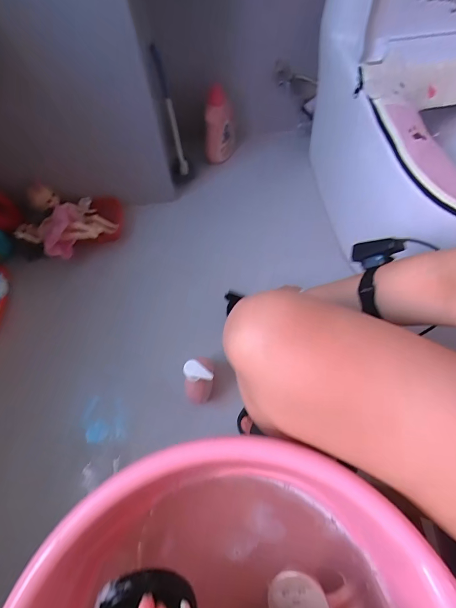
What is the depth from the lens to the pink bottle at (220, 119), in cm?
105.9
